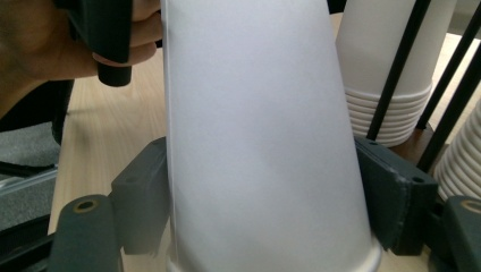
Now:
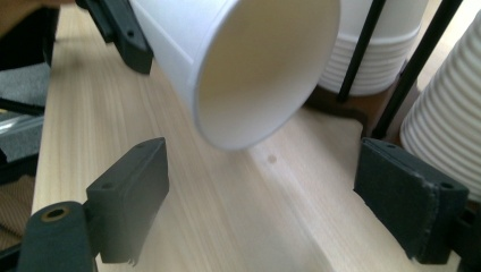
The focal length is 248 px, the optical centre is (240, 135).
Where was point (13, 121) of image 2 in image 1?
[2, 184]
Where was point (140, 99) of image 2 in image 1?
hidden
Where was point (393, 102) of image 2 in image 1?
[427, 154]
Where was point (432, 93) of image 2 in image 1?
[466, 144]
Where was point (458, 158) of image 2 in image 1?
out of view
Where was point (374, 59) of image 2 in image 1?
[396, 113]
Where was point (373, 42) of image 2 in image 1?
[395, 98]
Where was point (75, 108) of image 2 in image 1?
[92, 170]
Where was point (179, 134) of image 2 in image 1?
hidden
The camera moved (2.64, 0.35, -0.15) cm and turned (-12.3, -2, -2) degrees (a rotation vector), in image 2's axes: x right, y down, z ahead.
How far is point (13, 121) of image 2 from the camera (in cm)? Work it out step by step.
Same point in image 1: (2, 184)
Lens distortion: small
With the camera's turn undone = (2, 184) rotated by (12.3, 2, 2) degrees = (21, 122)
Disparity in x = 21 - 13 = 8 px, too small to triangulate
Depth ~ 97.5 cm
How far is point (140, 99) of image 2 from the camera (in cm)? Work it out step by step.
Same point in image 1: hidden, so can't triangulate
Depth ~ 21.5 cm
